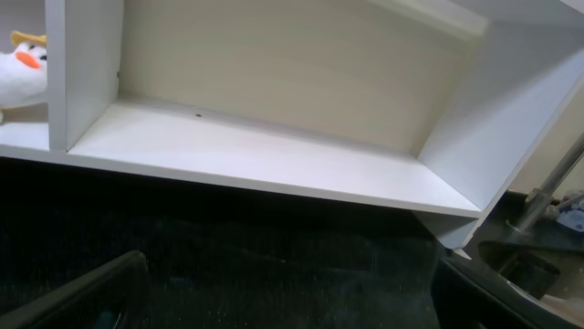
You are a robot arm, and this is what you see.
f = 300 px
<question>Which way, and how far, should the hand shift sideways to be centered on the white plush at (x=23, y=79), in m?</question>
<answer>left 0.236 meters</answer>
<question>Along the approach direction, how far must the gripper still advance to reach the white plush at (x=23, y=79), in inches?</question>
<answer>7.3 inches</answer>
